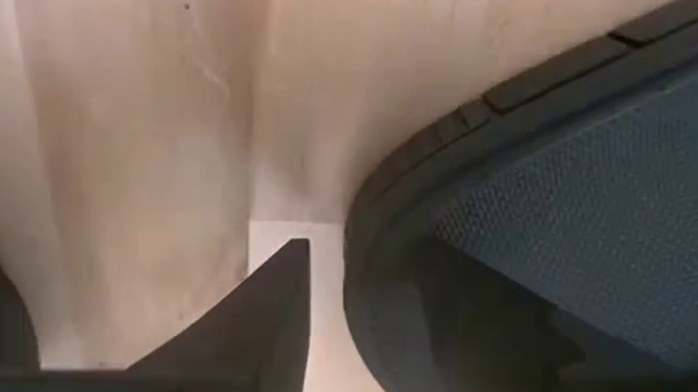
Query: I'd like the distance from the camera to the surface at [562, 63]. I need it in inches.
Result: 4.0 inches.
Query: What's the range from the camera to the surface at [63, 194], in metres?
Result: 0.114 metres.
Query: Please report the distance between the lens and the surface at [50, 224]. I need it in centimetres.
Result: 11.9 centimetres.
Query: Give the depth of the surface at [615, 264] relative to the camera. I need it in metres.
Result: 0.113 metres.
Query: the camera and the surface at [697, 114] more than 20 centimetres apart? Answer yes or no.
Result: No.
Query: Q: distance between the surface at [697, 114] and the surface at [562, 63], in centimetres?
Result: 2.5 centimetres.
